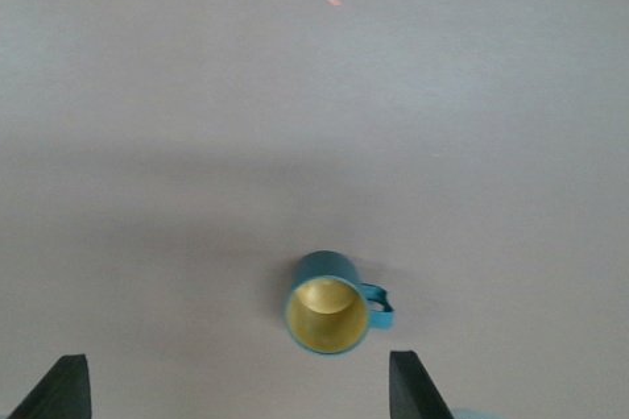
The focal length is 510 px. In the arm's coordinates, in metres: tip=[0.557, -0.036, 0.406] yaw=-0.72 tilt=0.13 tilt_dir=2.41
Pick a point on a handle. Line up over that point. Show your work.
Handle: pixel (385, 319)
Where the gripper would land: (307, 187)
Gap right in the picture: about 0.079 m
Gap up in the picture: about -0.117 m
Picture right, in the arm's axes = (cos(yaw), sin(yaw)) = (cos(-0.72), sin(-0.72)) = (0.752, -0.659)
Picture up, in the arm's axes = (-sin(yaw), cos(yaw)) = (0.659, 0.752)
Move = gap right * picture right + gap up * picture up = 0.079 * (0.752, -0.659) + (-0.117) * (0.659, 0.752) = (-0.018, -0.140) m
Target = tip + move = (0.557, -0.036) + (-0.018, -0.140) = (0.539, -0.176) m
Distance to move = sqrt((-0.018)^2 + (-0.140)^2) = 0.141 m
Lined up already (within 0.02 m)? 0.141 >= 0.02, so no
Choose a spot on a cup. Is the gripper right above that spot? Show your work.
Cup: pixel (332, 308)
Where the gripper would land: (307, 187)
Gap right in the picture: about 0.027 m
Gap up in the picture: about -0.136 m
Picture right, in the arm's axes = (cos(yaw), sin(yaw)) = (cos(-0.72), sin(-0.72)) = (0.752, -0.659)
Picture up, in the arm's axes = (-sin(yaw), cos(yaw)) = (0.659, 0.752)
Move = gap right * picture right + gap up * picture up = 0.027 * (0.752, -0.659) + (-0.136) * (0.659, 0.752) = (-0.069, -0.120) m
Target = tip + move = (0.557, -0.036) + (-0.069, -0.120) = (0.488, -0.156) m
Distance to move = sqrt((-0.069)^2 + (-0.120)^2) = 0.138 m
Lined up (within 0.02 m)? 0.138 >= 0.02, so no
